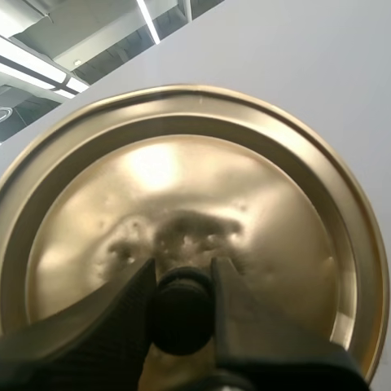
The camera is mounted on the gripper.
1. Give me the range from the camera to pixel column 157, row 58.
About 39.6 cm.
2. What's the distance to pixel column 238, row 69 from the camera position?
About 37.9 cm.
3. Estimate depth: pixel column 349, row 58.
About 35.9 cm.
4. What's the distance from my viewpoint to pixel column 225, row 27?
About 39.2 cm.
5. How far are pixel column 240, row 60 and pixel column 266, row 52 from each other?
About 3.3 cm.
